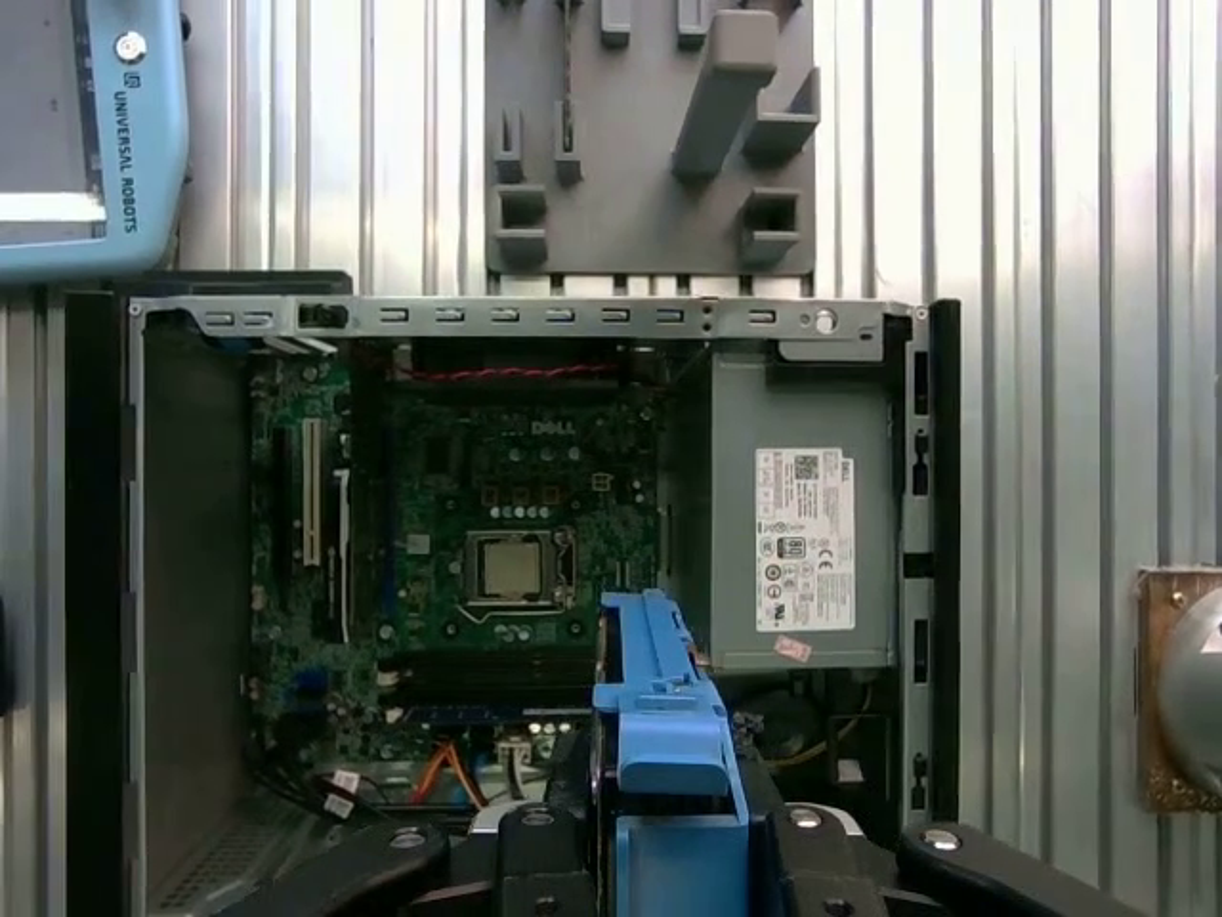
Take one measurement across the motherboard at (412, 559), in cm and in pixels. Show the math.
True size ≈ 24.3 cm
Edge pixels: (253, 559), (658, 561)
Size in pixels = sqrt((658 - 253)^2 + (561 - 559)^2) = 405 px
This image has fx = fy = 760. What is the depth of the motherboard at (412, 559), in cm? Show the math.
Depth = focal length * true size / size in pixels = 760 * 24.3 / 405 = 45.6 cm
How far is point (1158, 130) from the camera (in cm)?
49.0
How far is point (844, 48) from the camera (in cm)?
48.2
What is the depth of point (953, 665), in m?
0.310
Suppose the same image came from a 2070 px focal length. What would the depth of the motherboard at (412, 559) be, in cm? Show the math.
Depth = focal length * true size / size in pixels = 2070 * 24.3 / 405 = 124.2 cm
